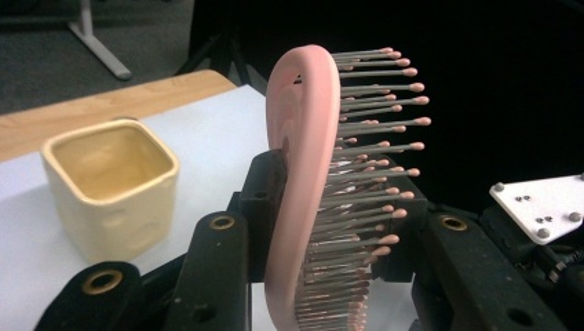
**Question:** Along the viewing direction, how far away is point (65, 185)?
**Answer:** 216 mm

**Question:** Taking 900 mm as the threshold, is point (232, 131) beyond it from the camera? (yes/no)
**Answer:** no

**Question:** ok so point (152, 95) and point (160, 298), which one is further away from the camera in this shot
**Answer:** point (152, 95)

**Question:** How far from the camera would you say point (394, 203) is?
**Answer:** 78 mm

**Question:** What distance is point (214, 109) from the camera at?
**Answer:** 510 mm

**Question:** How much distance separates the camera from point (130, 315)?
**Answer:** 53 mm

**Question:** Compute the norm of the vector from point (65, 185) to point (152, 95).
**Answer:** 334 mm

